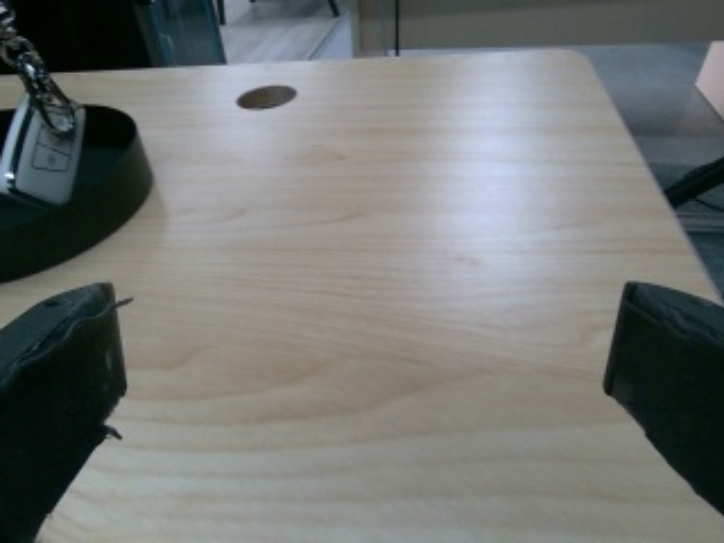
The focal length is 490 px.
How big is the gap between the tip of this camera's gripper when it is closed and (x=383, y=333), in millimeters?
88

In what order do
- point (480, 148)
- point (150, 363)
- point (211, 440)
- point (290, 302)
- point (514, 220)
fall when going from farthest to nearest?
1. point (480, 148)
2. point (514, 220)
3. point (290, 302)
4. point (150, 363)
5. point (211, 440)

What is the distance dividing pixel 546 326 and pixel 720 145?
5.452ft

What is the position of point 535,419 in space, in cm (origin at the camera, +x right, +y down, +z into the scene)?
(5.7, 4.9, 16.8)

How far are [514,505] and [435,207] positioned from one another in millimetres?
154

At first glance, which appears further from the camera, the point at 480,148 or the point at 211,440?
the point at 480,148

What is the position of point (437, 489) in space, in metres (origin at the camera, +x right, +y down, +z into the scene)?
(0.023, 0.067, 0.151)

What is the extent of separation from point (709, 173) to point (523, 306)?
122.6cm

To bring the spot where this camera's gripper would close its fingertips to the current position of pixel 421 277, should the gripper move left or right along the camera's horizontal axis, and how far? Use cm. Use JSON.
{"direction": "right", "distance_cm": 2.7}

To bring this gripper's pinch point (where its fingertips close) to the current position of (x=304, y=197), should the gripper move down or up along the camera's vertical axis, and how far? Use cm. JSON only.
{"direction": "up", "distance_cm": 5.0}

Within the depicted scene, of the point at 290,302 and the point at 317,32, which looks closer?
the point at 290,302

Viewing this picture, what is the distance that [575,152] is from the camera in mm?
293

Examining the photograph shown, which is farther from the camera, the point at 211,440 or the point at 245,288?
the point at 245,288

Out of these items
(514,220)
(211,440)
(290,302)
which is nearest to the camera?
(211,440)

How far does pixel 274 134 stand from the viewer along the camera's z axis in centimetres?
34.0

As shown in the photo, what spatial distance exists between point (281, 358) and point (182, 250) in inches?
3.72

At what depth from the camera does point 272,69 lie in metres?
0.441

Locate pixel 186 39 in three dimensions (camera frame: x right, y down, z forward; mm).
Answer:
(-627, -829, 1703)

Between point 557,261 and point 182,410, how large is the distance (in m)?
0.169

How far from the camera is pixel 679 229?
236 millimetres

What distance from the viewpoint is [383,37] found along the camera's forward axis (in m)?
1.399

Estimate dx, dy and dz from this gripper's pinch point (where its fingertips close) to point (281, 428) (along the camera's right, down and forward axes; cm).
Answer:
(-2.8, 4.6, 5.6)

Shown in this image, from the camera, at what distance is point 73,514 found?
149 mm

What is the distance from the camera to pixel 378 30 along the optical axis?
54.78 inches

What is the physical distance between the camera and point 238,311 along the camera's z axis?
212 mm

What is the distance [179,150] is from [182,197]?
0.065m

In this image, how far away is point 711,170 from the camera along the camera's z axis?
1.170 meters
